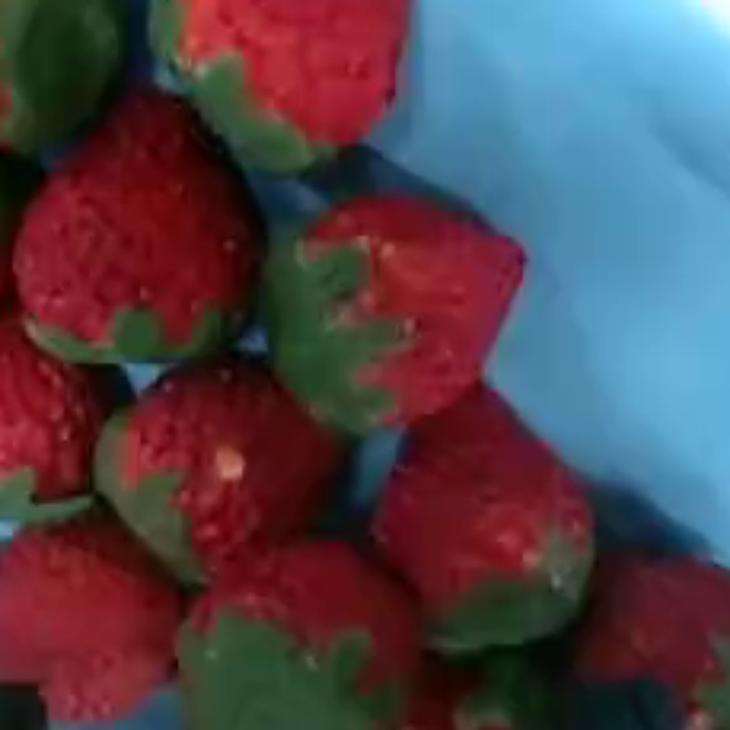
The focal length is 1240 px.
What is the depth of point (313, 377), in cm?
15.5
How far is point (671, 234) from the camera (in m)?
0.17
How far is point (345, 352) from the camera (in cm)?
15.2
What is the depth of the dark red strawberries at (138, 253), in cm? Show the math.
Physical size ≈ 3.2 cm
Endpoints: (53, 163), (224, 343)
Size in the image = √((224 - 53)² + (343 - 163)²) = 248 px
Depth = focal length × physical size / size in the image = 1240 × 3.2 / 248 = 16.0 cm
